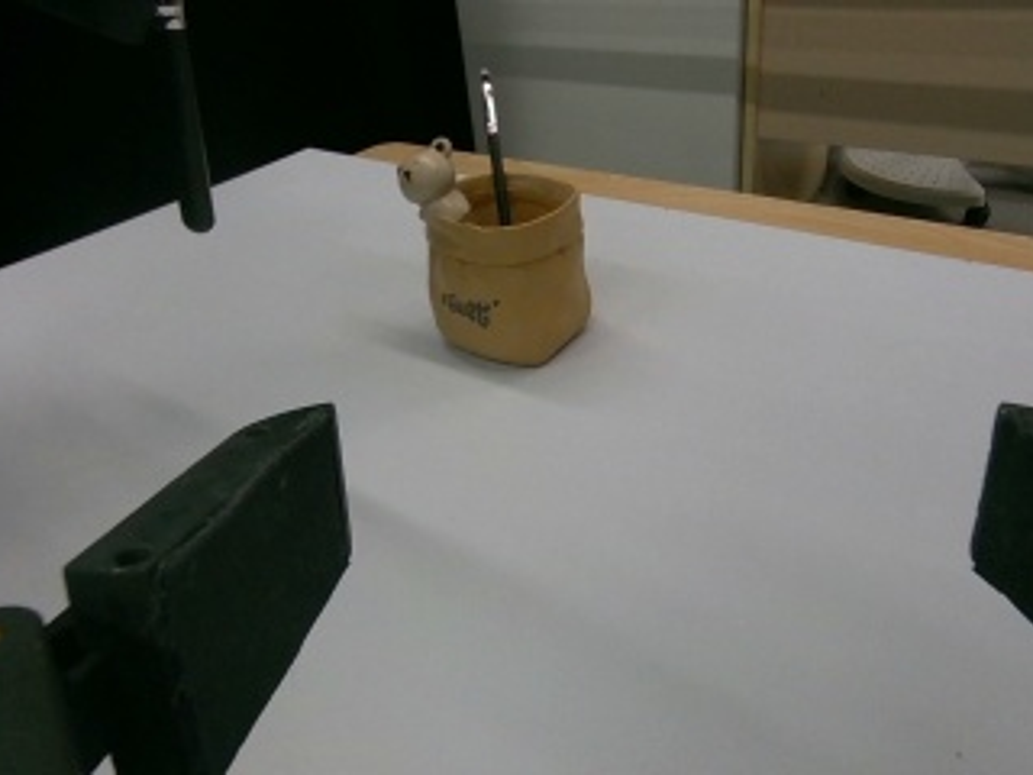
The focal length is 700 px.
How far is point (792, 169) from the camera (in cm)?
181.2
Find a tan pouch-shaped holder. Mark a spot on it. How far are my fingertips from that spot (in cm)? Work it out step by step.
Where the fingertips would meet: pixel (651, 427), depth ≈ 11.2 cm
Tan pouch-shaped holder: pixel (508, 279), depth ≈ 32.7 cm
Ahead = object depth − fingertip depth = 32.7 − 11.2 = 21.5 cm
Right of the fingertips ≈ -5.0 cm
Down from the fingertips ≈ -5.6 cm
Distance = √(ahead² + right² + down²) = √(21.5² + (-5.0)² + (-5.6)²) = 22.8 cm
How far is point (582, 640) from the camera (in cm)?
22.7
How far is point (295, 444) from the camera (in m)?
0.078
